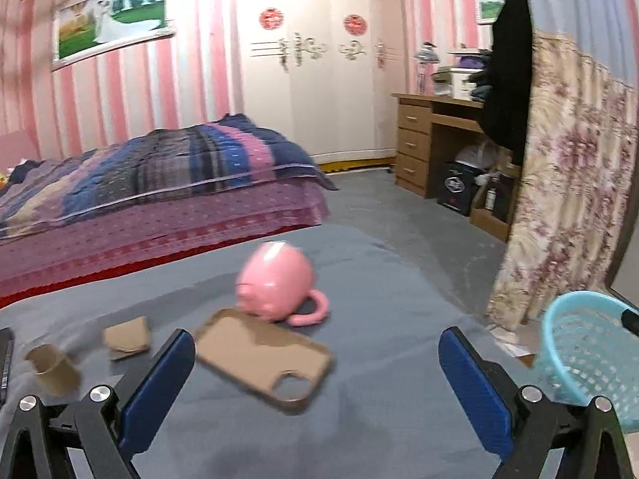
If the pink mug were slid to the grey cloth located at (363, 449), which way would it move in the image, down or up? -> down
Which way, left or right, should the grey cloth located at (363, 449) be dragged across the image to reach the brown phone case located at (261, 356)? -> left
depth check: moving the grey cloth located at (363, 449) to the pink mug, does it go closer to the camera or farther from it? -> farther
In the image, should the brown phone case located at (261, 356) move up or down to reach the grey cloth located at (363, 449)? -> down
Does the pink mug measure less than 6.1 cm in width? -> No.
